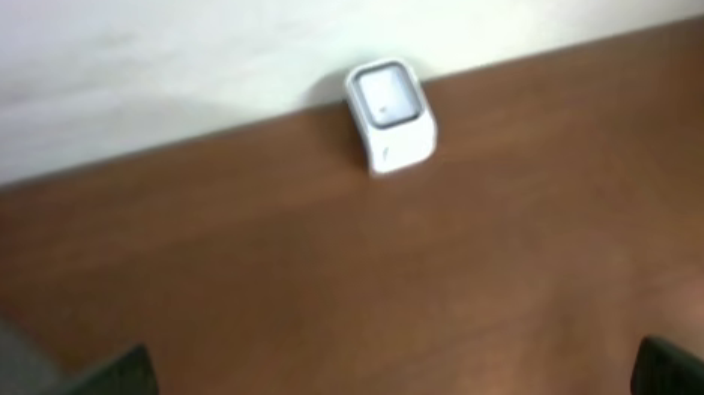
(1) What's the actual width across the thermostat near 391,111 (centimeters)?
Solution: About 9.5 cm.
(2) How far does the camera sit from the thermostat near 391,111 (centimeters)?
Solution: Its depth is about 61.7 cm.
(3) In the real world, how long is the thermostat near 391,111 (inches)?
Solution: Around 5.5 in, longest side.
